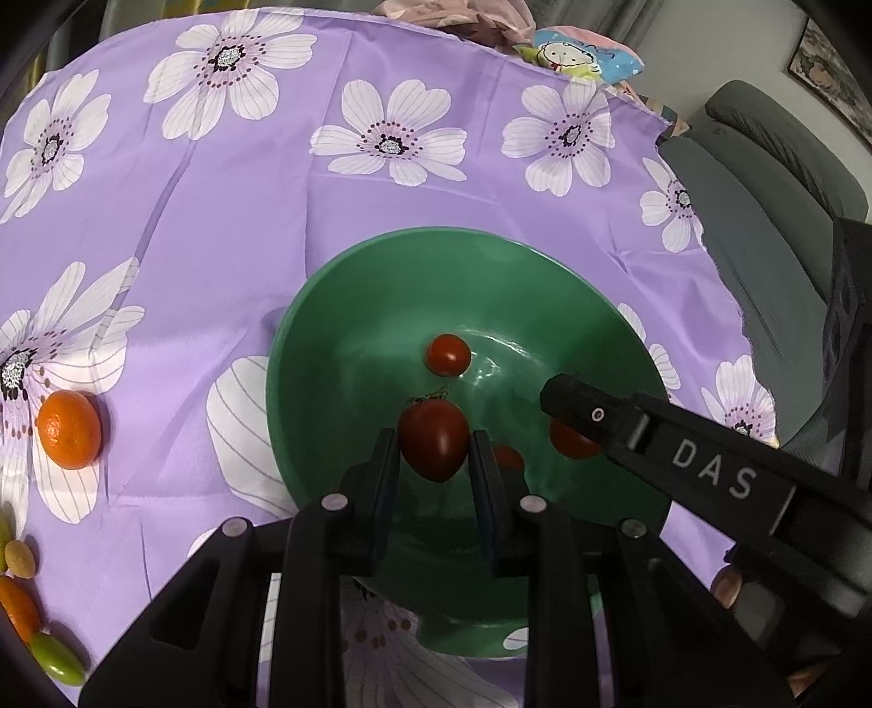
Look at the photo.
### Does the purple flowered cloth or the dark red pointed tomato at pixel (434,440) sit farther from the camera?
the purple flowered cloth

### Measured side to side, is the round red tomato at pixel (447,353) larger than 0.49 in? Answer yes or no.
yes

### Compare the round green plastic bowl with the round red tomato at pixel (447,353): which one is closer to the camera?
the round green plastic bowl

